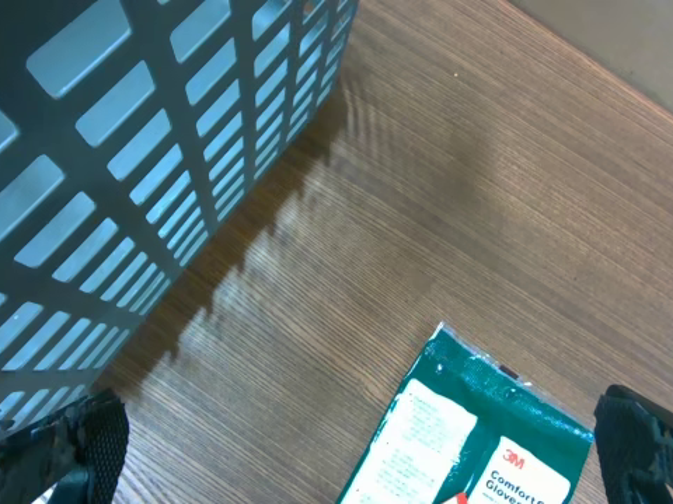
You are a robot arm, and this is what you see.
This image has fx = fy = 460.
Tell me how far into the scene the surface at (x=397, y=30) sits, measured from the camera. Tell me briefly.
That's 41.6cm.
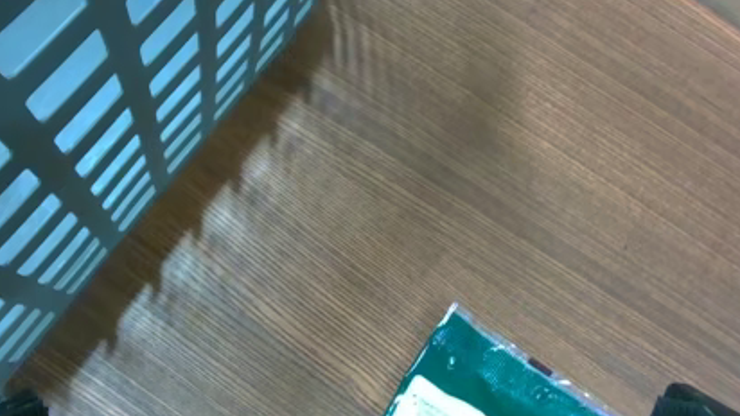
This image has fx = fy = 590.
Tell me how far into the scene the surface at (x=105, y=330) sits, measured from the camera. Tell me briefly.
That's 30.5cm.
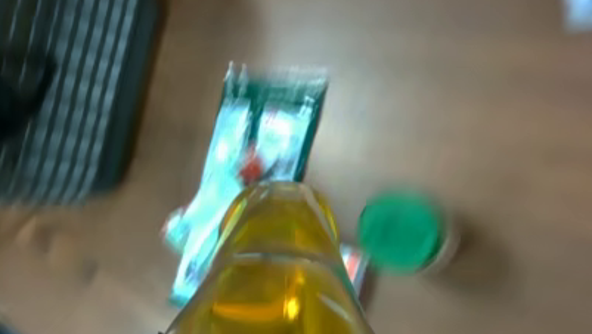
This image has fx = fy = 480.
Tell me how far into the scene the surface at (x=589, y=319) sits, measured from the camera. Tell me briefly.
That's 38.2cm.
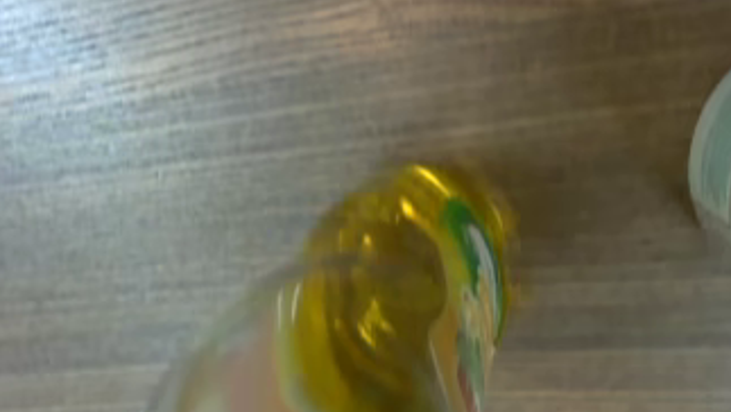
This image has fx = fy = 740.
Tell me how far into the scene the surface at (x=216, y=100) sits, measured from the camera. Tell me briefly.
That's 21.7cm.
